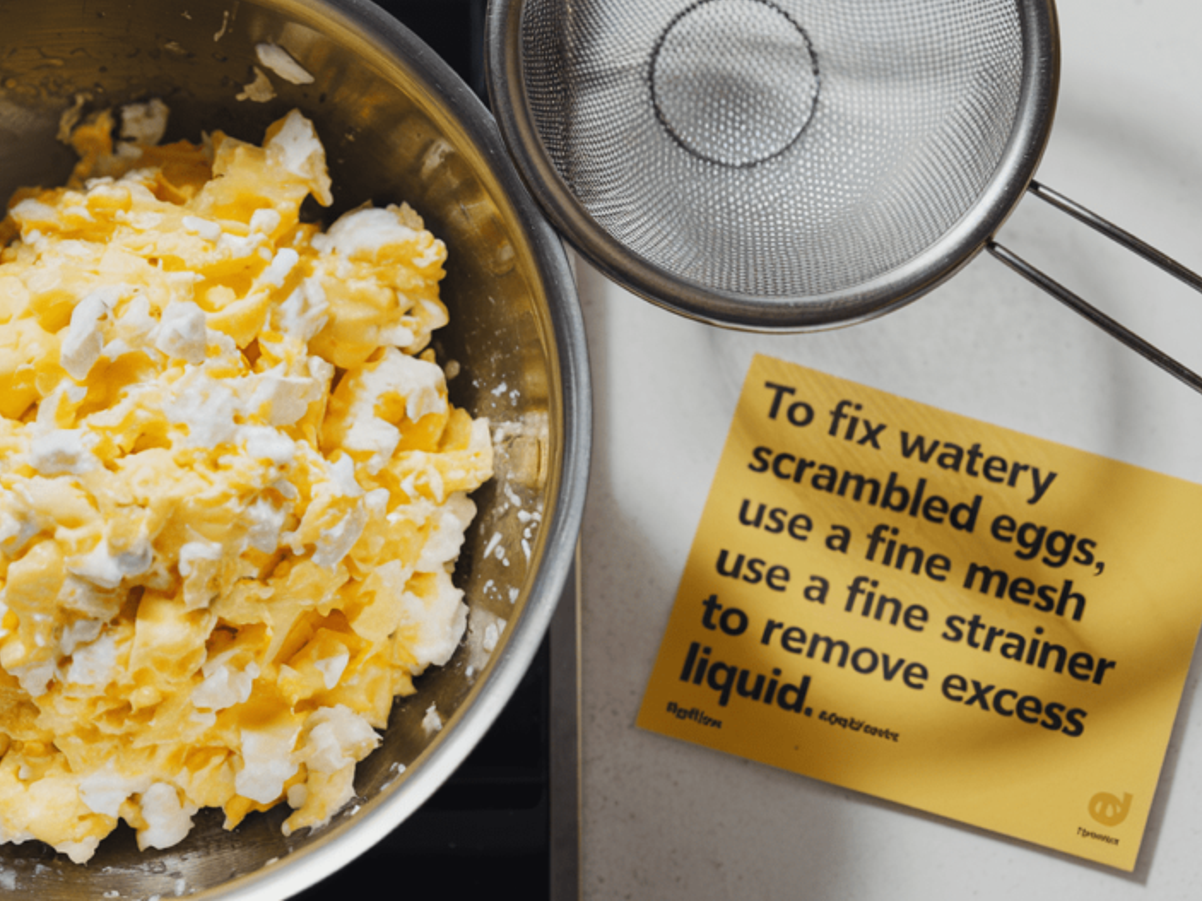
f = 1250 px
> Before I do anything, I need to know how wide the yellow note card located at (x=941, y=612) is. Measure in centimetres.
12.0 centimeters
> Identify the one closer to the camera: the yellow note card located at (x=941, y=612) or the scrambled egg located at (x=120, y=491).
The scrambled egg
